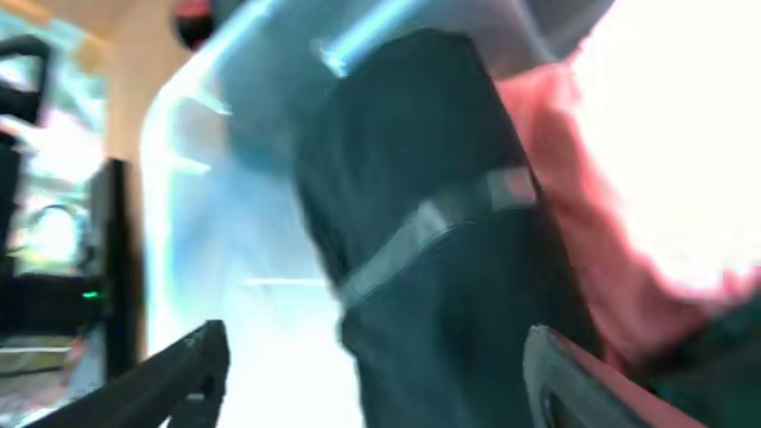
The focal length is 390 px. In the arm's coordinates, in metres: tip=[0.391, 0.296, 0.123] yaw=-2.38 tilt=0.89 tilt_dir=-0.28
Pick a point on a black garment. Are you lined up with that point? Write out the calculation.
Black garment: pixel (452, 262)
Going straight down, the gripper lands at: (443, 349)
Offset right in the image ~ 0.006 m
Offset up in the image ~ 0.028 m
Image right, in the arm's axes = (cos(yaw), sin(yaw)) = (cos(-2.38), sin(-2.38)) = (-0.724, -0.690)
Image up, in the arm's axes = (-sin(yaw), cos(yaw)) = (0.690, -0.724)
Move = offset right * image right + offset up * image up = 0.006 * (-0.724, -0.690) + 0.028 * (0.690, -0.724) = (0.015, -0.024) m
Goal = tip + move = (0.391, 0.296) + (0.015, -0.024) = (0.406, 0.272) m
Length of the move = sqrt(0.015**2 + (-0.024)**2) = 0.028 m
Lined up (within 0.02 m)? 0.028 >= 0.02, so no
